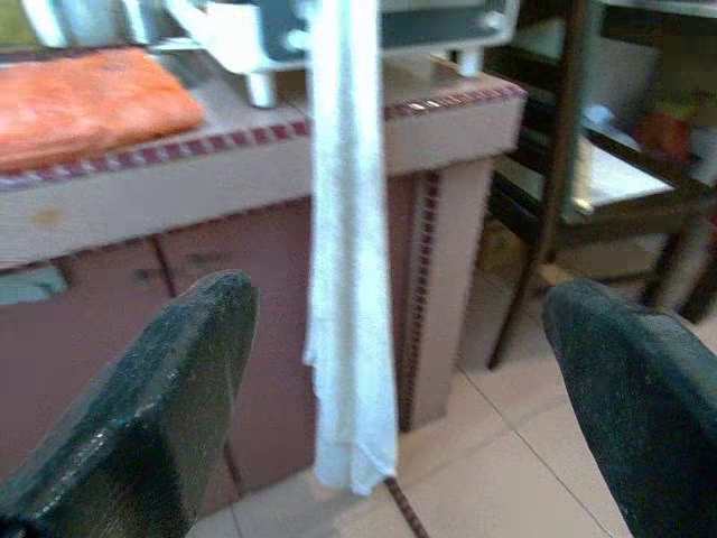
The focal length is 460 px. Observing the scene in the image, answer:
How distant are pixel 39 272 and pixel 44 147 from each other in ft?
0.48

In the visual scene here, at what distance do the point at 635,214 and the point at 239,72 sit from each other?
799 millimetres

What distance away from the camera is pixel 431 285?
717 millimetres

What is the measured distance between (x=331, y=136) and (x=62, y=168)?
231 mm

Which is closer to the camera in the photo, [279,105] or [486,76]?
[279,105]

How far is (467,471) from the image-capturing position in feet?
2.84

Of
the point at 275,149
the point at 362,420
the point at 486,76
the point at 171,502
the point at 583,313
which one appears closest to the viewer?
the point at 171,502

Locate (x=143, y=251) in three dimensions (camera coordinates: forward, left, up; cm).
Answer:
(49.0, 23.1, 1.2)

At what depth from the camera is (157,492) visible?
6.1 cm

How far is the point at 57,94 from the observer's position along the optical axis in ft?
1.25

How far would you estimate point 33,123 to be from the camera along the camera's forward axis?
35.8 cm

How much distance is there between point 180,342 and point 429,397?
2.982 feet

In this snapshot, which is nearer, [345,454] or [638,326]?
[638,326]

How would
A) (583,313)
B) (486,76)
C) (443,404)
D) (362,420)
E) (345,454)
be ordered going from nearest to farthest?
(583,313), (486,76), (362,420), (345,454), (443,404)

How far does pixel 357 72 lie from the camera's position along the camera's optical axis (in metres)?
0.39

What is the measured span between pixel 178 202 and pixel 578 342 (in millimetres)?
405

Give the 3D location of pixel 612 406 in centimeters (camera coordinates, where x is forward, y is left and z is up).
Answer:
(7.6, -4.4, -2.5)

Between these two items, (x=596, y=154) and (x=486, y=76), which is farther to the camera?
(x=596, y=154)

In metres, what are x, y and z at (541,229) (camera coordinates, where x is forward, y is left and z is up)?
(0.823, -0.344, 0.061)

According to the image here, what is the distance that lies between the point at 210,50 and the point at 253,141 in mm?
103

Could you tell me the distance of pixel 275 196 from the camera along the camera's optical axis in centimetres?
46.9

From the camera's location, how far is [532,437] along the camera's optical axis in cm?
90.3

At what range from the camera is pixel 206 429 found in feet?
0.24
